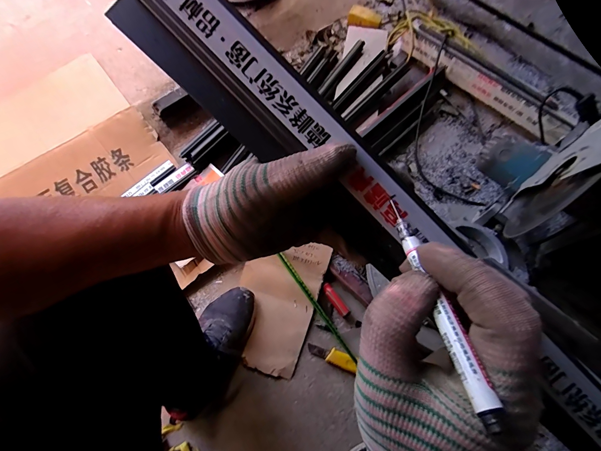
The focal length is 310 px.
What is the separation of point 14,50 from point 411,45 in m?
1.227

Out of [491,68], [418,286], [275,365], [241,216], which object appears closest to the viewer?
[418,286]

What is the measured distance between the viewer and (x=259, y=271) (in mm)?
746

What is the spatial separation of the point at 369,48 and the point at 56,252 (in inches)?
39.53

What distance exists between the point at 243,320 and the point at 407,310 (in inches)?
22.32

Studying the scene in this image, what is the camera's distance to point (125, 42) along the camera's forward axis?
958 mm

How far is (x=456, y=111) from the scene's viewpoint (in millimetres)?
904

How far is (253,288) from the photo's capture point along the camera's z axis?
29.05 inches

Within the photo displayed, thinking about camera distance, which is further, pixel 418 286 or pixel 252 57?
pixel 252 57

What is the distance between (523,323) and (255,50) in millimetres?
215

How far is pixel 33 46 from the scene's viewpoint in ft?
3.170

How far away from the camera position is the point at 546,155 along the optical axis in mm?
589

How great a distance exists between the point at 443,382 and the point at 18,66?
1.324m

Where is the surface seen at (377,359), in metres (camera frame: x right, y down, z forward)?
(0.039, 0.067, 0.155)

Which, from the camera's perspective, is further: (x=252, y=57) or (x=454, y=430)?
(x=252, y=57)

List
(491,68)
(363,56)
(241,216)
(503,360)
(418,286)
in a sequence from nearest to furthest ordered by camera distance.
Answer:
(503,360) → (418,286) → (241,216) → (491,68) → (363,56)

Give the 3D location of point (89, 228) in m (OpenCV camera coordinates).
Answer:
(-0.155, 0.002, 0.227)

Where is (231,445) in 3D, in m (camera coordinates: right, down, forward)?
(-0.143, 0.450, 0.635)

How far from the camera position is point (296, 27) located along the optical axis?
97.3 centimetres

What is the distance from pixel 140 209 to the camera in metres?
0.233

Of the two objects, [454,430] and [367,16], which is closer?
[454,430]

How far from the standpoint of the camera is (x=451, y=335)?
0.467ft

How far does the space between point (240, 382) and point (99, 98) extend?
0.856 m
